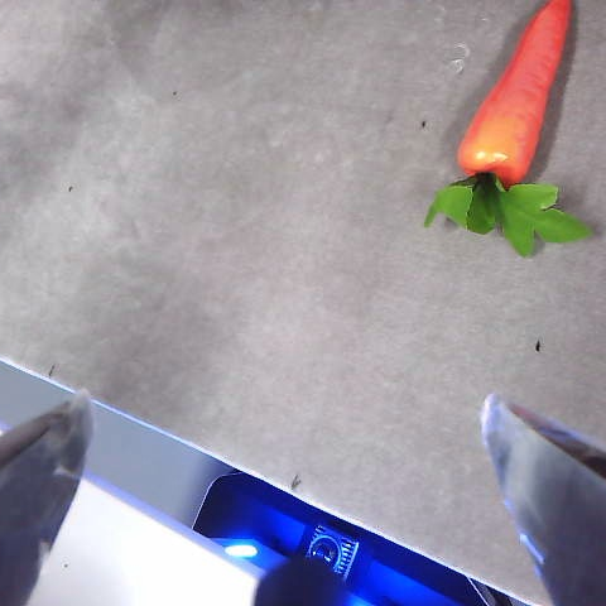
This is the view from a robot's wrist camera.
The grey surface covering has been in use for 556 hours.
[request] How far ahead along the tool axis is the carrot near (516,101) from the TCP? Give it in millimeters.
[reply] 234 millimeters
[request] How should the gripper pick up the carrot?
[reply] Gently, around its orange body.
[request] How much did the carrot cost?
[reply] I can't tell what the carrot cost from a photo.
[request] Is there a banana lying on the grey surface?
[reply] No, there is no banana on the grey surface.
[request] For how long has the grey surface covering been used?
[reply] It has been in use for 556 hours.
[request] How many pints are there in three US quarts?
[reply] There are six US pints in three US quarts.
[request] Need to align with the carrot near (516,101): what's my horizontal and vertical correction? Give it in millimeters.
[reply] Right 130 millimeters, then up 61 millimeters
